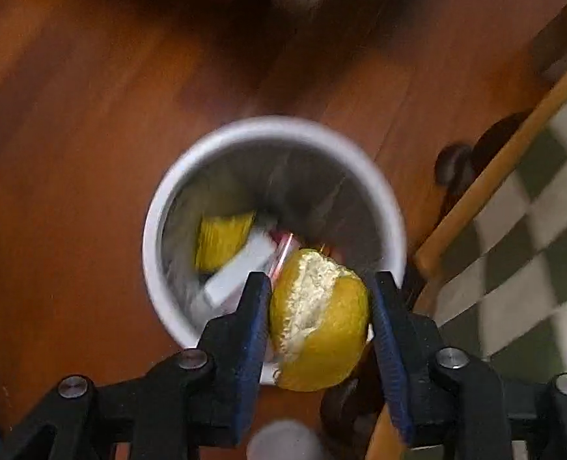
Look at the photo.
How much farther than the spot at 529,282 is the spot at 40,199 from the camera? Approximately 299 millimetres
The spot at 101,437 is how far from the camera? Approximately 71 millimetres
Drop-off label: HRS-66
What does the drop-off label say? HRS-66
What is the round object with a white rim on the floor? A bin
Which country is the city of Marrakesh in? Marrakesh is in Morocco.
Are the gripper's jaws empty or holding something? Holding something
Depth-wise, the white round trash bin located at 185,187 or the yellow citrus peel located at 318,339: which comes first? The yellow citrus peel
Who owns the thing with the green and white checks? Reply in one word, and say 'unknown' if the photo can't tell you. Unknown
